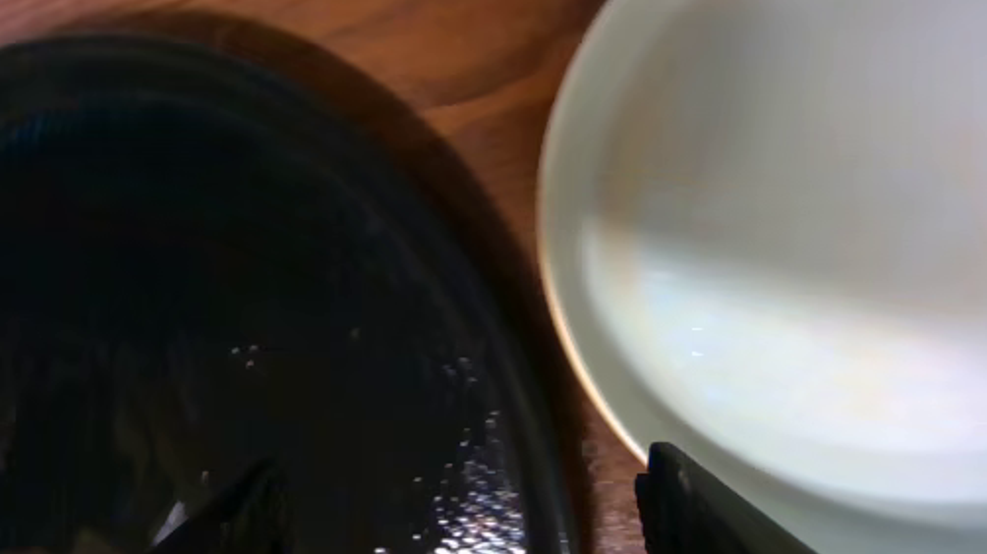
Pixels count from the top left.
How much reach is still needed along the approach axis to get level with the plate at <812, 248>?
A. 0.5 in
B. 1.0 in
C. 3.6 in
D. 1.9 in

C. 3.6 in

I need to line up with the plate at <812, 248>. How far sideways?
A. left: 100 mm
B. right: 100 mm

B. right: 100 mm

